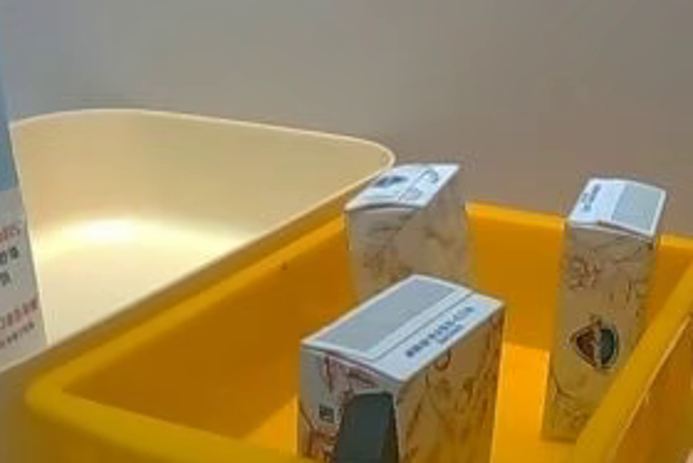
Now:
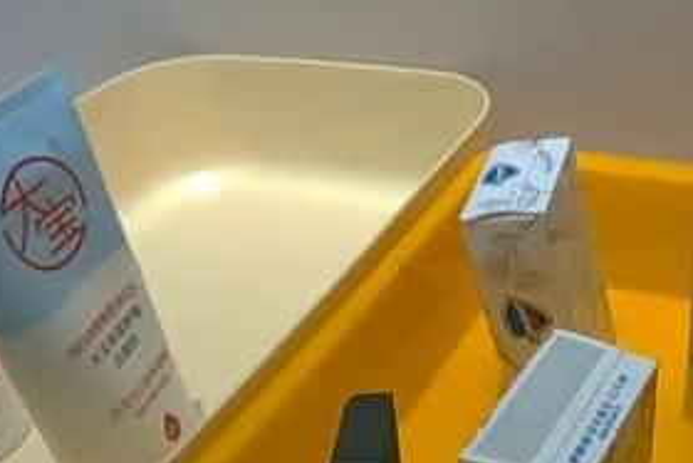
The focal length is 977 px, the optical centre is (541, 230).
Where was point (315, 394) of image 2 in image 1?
[176, 350]
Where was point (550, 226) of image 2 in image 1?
[428, 223]
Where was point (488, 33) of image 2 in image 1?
[402, 103]
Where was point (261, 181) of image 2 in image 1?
[165, 233]
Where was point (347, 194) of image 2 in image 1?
hidden
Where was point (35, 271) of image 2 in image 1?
out of view
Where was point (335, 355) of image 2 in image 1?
[203, 319]
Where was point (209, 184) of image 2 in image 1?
[113, 231]
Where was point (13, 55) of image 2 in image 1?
out of view
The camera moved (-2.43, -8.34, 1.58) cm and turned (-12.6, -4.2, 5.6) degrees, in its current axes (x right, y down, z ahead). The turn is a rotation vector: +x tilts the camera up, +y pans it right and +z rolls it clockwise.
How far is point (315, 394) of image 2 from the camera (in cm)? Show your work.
In image 1: (176, 350)
Lens distortion: small
With the camera's turn undone = (176, 350) rotated by (12.6, 4.2, -5.6) degrees = (260, 165)
Shift in y = 165 - 394 = -229 px
Pixels from centre = 165 - 230 = -65 px
Depth = (focal length * move down - pixels from centre * move ahead) / shift = (977 * (-8.34) - (-65) * 1.58) / (-229) = (-8148.18 - (-102.7)) / (-229) = -8045.48 / (-229) = 35.1 cm
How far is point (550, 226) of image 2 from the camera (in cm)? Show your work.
In image 1: (428, 223)
Lens distortion: small
With the camera's turn undone = (428, 223) rotated by (12.6, 4.2, -5.6) degrees = (488, 13)
Shift in y = 13 - 226 = -213 px
Pixels from centre = 13 - 230 = -217 px
Depth = (focal length * move down - pixels from centre * move ahead) / shift = (977 * (-8.34) - (-217) * 1.58) / (-213) = (-8148.18 - (-342.86)) / (-213) = -7805.32 / (-213) = 36.6 cm
